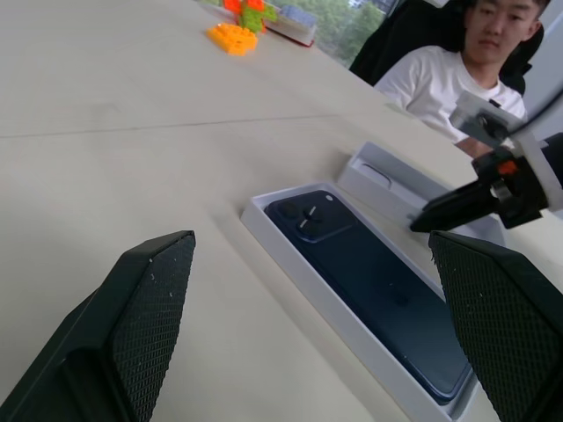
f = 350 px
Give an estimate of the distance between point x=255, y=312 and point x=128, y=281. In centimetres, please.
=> approximately 12.8 cm
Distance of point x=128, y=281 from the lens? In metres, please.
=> approximately 0.067 m
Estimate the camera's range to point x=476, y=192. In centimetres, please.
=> approximately 28.4 cm
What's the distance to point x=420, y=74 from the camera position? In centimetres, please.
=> approximately 91.9 cm
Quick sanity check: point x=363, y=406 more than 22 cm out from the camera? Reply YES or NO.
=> NO
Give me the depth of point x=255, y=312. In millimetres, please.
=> approximately 188 mm
